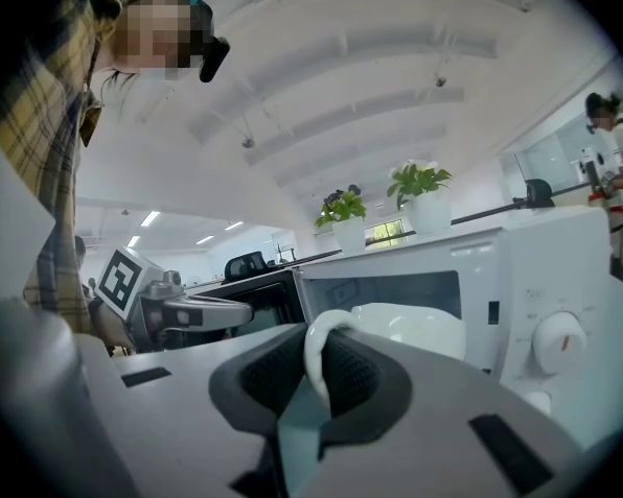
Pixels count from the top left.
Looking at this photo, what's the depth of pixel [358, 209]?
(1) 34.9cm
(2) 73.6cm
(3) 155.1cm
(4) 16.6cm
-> (1)
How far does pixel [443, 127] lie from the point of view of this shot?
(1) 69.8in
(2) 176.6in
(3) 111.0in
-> (3)
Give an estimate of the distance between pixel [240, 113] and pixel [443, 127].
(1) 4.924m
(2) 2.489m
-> (1)
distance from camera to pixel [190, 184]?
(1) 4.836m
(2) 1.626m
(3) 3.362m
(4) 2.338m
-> (4)
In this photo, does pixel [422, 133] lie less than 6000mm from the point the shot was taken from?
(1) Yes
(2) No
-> (1)
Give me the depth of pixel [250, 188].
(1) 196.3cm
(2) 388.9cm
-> (2)
